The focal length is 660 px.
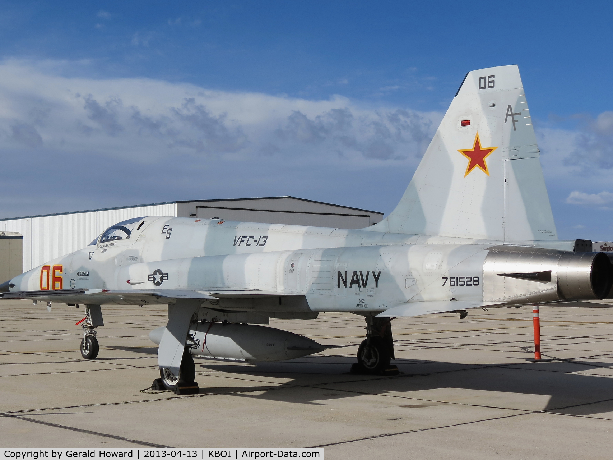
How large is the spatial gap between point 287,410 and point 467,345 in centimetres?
970

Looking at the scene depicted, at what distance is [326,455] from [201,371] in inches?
259

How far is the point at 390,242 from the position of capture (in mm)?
9754

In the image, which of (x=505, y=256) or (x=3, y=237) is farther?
(x=3, y=237)

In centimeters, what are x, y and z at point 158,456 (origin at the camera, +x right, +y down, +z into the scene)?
(-138, 211, 612)

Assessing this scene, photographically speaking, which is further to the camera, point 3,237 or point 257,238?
point 3,237

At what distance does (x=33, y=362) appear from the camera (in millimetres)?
13061

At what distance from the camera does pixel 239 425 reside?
7.56 meters

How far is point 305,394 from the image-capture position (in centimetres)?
980

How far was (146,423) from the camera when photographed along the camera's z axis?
7.62 metres

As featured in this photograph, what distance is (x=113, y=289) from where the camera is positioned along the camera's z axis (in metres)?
12.2

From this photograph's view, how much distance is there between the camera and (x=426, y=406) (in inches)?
349

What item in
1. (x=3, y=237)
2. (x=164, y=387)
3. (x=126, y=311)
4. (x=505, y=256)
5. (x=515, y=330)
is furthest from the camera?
(x=3, y=237)

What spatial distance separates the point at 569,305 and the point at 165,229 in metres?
36.4

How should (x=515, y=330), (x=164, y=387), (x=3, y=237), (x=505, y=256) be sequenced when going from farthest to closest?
(x=3, y=237)
(x=515, y=330)
(x=164, y=387)
(x=505, y=256)

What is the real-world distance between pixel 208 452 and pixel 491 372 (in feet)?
24.2

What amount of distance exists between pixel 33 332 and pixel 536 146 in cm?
1639

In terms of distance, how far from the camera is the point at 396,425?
25.0 ft

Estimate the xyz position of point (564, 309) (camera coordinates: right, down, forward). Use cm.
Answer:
(1478, 454, 3792)

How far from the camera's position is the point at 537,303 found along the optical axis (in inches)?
307

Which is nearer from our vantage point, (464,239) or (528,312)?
(464,239)

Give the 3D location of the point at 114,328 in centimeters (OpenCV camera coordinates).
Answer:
(-638, 327, 2182)

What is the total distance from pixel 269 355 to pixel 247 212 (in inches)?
1186
